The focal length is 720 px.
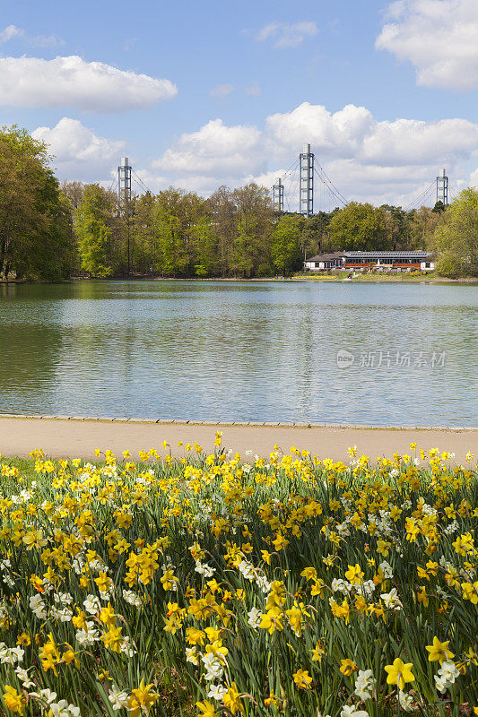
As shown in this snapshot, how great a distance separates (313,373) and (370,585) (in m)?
16.2

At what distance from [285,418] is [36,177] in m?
71.2

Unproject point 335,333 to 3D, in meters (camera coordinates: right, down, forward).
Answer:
(4.18, -1.06, 31.16)

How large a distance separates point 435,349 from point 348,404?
11559 mm

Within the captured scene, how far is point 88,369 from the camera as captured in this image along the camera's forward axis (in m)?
19.8

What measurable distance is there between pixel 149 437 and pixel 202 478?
3.97 m

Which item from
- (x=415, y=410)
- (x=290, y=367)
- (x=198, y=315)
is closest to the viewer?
(x=415, y=410)

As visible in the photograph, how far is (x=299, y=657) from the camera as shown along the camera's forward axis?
2900mm

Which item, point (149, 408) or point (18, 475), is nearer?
point (18, 475)

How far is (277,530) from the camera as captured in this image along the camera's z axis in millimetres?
4414

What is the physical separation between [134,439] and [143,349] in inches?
614

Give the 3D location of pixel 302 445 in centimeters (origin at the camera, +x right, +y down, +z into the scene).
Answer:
(81, 111, 915)

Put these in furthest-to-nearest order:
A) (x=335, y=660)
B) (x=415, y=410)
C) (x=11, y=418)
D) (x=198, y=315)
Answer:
1. (x=198, y=315)
2. (x=415, y=410)
3. (x=11, y=418)
4. (x=335, y=660)

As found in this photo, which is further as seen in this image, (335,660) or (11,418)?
(11,418)

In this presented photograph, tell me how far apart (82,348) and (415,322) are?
19.4 m

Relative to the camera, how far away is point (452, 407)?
47.2 ft

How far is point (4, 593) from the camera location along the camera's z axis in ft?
13.2

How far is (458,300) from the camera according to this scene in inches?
2378

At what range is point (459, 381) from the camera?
18031mm

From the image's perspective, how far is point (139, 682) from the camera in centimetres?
279

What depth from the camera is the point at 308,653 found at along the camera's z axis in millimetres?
2879

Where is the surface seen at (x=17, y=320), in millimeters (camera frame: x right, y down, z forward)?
(-10767, -1853, 35094)
